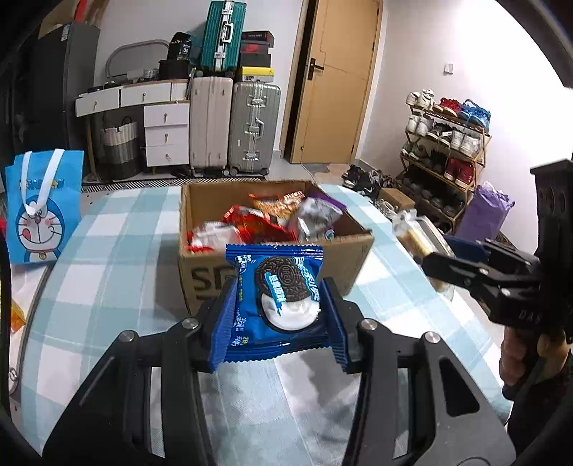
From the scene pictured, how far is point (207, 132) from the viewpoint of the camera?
1.828 m

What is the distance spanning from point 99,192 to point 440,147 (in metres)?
3.368

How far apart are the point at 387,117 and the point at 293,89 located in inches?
48.87

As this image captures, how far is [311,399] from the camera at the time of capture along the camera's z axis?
207mm

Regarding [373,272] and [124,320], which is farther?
[373,272]

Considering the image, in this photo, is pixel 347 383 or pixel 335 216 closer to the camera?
pixel 347 383

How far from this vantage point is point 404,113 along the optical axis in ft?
6.817

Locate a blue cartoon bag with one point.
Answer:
[43,211]

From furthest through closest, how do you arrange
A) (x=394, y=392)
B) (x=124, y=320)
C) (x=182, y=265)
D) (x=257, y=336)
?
(x=124, y=320) → (x=182, y=265) → (x=257, y=336) → (x=394, y=392)

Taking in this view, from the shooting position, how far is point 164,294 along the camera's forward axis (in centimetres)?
30.8

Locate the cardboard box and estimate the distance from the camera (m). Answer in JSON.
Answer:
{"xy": [358, 251], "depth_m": 0.265}

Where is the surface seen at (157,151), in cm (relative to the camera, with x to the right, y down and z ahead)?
(-117.5, -70.8, 181.0)

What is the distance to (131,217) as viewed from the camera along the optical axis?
0.456 meters

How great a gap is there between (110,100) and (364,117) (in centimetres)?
306.0

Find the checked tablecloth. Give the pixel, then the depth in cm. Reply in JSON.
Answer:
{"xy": [118, 251], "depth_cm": 35.8}

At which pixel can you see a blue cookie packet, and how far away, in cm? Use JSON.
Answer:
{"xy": [276, 297], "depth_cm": 9.9}

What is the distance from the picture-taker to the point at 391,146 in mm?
2360

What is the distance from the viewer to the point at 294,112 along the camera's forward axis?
238.7 cm

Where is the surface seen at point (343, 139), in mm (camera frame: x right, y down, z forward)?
(865, -1168, 2754)

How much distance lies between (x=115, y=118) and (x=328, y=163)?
2.732 meters

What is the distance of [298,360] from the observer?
25.4 centimetres
